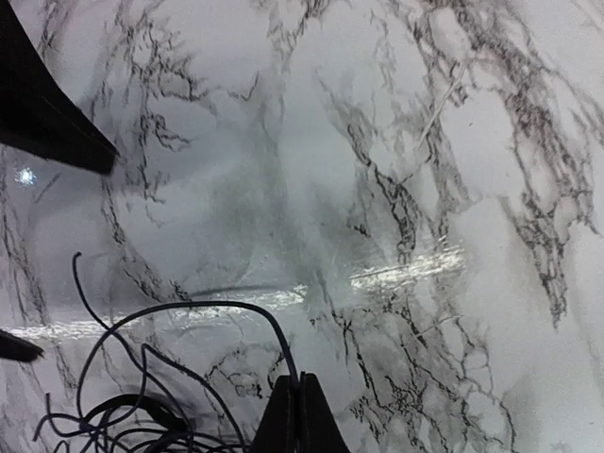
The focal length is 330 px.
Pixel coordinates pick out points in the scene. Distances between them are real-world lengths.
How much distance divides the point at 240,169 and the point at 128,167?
2.44 inches

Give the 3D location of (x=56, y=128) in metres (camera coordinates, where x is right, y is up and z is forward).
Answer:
(-0.085, 0.034, 0.091)

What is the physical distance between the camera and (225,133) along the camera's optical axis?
150 millimetres

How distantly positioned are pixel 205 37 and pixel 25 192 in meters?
0.152

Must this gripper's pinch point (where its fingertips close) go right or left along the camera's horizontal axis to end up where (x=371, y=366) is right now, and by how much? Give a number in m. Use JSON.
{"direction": "right", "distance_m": 0.032}

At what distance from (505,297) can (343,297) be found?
7.7cm

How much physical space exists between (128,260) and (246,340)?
0.231 feet

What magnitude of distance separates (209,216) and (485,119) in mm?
143

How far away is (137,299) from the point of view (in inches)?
5.66

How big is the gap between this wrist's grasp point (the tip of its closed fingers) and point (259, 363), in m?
0.045

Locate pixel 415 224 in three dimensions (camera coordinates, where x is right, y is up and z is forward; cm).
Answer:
(5.3, 0.0, 13.5)

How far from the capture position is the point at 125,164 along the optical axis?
15.4 cm

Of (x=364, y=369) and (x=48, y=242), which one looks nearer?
(x=364, y=369)

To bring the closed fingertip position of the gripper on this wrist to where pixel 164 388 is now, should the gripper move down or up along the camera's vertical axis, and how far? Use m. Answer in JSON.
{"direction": "down", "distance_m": 0.028}

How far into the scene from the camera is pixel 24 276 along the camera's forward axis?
0.154 meters

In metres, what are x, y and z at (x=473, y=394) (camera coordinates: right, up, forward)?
(0.083, -0.080, 0.122)

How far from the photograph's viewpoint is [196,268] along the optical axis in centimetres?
14.3

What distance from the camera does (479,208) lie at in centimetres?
13.3

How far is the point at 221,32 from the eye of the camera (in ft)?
0.521

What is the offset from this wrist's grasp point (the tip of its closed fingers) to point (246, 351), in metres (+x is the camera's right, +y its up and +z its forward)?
(-0.022, -0.004, 0.042)

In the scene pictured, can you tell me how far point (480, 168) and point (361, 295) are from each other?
0.082m

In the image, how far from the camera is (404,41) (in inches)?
5.78

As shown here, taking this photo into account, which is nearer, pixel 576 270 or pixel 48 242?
pixel 576 270

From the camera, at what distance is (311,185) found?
0.466 feet

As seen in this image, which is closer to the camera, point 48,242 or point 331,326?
point 331,326
